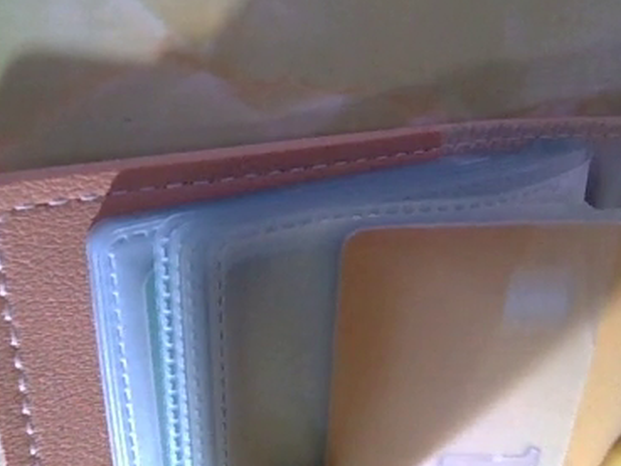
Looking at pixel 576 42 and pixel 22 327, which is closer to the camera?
pixel 22 327

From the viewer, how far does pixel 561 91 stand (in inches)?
3.93

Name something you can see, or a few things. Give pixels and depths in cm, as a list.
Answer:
- orange-yellow credit card (498, 355): 8.8 cm

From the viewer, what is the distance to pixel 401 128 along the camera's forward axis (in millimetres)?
88

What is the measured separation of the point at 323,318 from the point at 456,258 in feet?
0.06

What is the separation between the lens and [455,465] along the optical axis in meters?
0.09

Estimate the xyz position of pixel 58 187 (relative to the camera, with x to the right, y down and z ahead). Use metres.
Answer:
(-0.025, -0.004, 0.066)

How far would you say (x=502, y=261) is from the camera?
8.3 cm

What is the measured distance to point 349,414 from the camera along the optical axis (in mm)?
85

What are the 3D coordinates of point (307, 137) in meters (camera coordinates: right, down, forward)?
(0.000, -0.012, 0.081)

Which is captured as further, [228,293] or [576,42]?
[576,42]

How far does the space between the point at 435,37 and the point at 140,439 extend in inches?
2.40

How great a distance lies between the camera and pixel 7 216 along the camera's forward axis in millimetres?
65

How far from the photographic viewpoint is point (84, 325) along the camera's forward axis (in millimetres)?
71

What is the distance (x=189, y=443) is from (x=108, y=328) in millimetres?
18

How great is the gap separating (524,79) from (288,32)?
3.9cm

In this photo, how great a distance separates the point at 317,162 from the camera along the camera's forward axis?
0.263 feet
